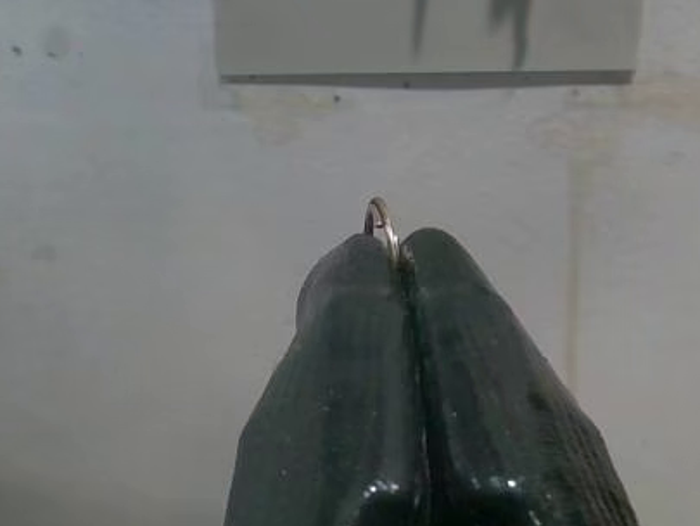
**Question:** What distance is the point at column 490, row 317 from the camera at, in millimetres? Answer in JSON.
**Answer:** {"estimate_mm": 73}

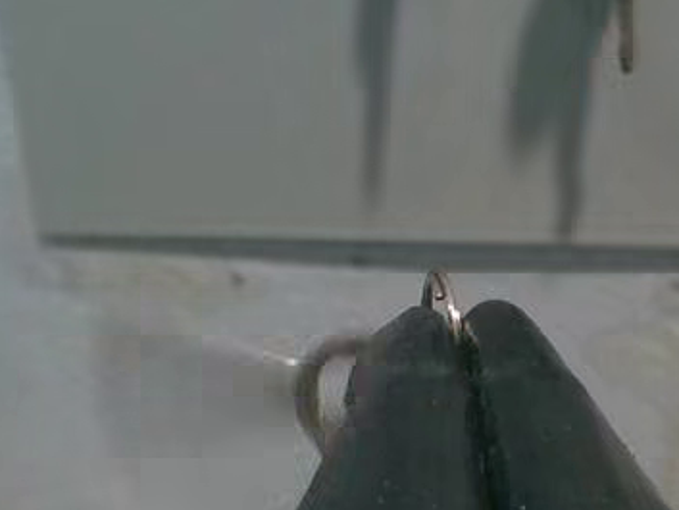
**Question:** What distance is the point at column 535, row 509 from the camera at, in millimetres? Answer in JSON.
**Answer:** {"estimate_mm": 60}

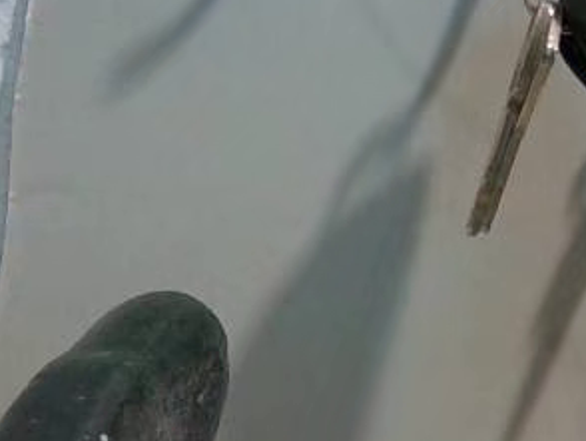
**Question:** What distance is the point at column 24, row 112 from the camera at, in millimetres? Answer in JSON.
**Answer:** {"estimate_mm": 182}

